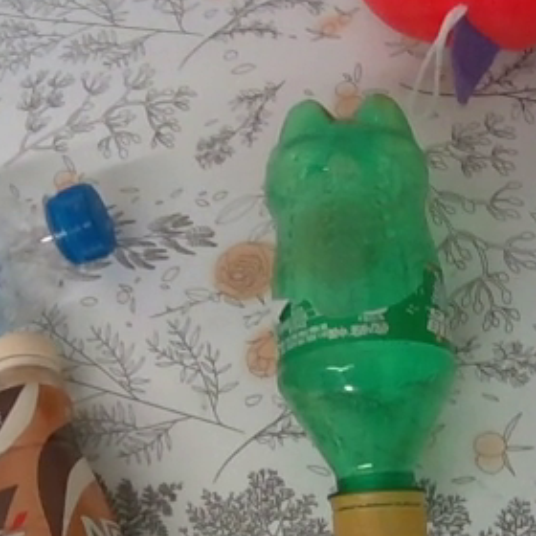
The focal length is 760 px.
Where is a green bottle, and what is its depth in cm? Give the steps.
Pixel: (366, 353)
Opposite edges: (279, 330), (447, 319)
Size in pixels = √((447 − 279)² + (330 − 319)²) = 168 px
Actual size ≈ 5.6 cm
Distance from the camera = focal length × actual size ÷ size in pixels = 760 × 5.6 ÷ 168 = 25.3 cm
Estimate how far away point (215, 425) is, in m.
0.30
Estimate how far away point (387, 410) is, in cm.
24.1
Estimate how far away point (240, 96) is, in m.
0.35
